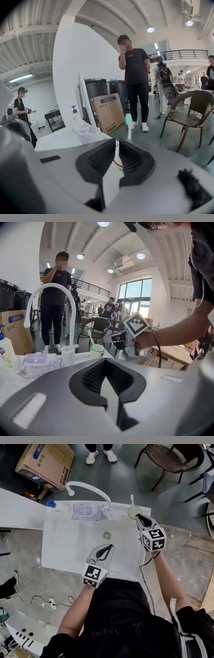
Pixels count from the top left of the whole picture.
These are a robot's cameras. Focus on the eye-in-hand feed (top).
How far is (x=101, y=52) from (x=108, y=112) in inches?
88.67

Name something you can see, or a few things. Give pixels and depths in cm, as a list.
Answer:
- toothbrush (129,121): 17.9 cm

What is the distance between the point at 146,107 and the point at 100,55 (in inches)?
88.80

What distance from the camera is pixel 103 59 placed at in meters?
1.97

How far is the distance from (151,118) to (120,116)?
766 mm

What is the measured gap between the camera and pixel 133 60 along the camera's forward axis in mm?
743

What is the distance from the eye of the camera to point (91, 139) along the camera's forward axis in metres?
0.23

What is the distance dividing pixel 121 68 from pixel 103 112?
77.7 cm

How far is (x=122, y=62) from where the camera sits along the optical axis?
0.78 metres

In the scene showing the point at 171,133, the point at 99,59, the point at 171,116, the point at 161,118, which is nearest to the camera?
the point at 171,116

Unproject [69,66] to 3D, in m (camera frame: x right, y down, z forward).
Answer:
(-0.495, -0.513, 0.700)

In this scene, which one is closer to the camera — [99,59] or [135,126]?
[135,126]

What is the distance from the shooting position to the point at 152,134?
2.614ft

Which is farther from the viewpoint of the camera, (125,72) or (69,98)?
(125,72)

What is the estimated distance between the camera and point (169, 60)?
2.68 metres

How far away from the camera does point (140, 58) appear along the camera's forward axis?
70.0 centimetres

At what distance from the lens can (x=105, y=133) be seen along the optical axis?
3.448ft

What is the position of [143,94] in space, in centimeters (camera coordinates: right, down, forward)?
(54.4, -18.9, 83.6)
